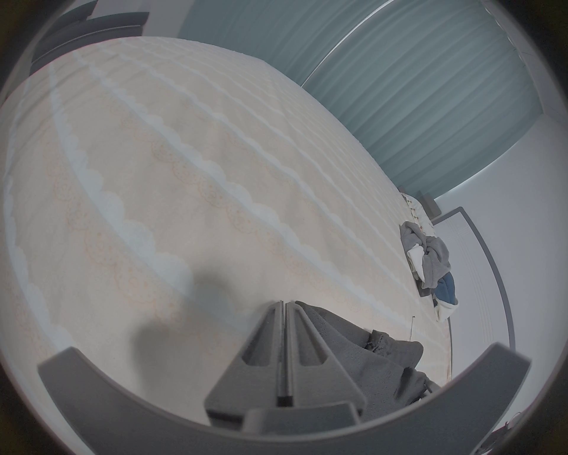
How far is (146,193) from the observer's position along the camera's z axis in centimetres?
7.9

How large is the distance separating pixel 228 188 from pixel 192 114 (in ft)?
0.366

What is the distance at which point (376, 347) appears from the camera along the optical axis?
0.356ft

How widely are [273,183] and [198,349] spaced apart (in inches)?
5.85

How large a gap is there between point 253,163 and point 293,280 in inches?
4.75

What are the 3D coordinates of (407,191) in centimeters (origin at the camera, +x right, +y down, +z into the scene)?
(128.8, -37.6, 129.6)

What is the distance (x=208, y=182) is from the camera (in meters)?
0.111

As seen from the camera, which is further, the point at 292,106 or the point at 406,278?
the point at 292,106

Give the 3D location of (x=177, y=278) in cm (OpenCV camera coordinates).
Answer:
(-5.9, 2.8, 7.3)

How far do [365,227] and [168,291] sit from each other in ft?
0.908

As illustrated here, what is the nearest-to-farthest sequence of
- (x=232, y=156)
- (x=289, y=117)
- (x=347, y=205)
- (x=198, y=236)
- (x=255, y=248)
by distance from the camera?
(x=198, y=236) → (x=255, y=248) → (x=232, y=156) → (x=347, y=205) → (x=289, y=117)

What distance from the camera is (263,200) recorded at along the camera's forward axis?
5.37 inches

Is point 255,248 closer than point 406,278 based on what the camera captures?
Yes

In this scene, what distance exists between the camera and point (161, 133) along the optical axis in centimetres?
10.1

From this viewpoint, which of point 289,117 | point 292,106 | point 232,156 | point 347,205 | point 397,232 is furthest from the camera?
point 397,232

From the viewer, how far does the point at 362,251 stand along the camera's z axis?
20.5 cm

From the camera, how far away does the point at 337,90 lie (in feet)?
3.056

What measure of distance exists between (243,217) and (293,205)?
0.198 ft

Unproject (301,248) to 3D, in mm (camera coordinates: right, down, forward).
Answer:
(17, 19, 137)

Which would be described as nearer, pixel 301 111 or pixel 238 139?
pixel 238 139

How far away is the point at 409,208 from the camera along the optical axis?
95.8cm

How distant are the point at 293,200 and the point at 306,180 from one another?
0.167ft

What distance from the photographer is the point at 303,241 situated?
143 millimetres
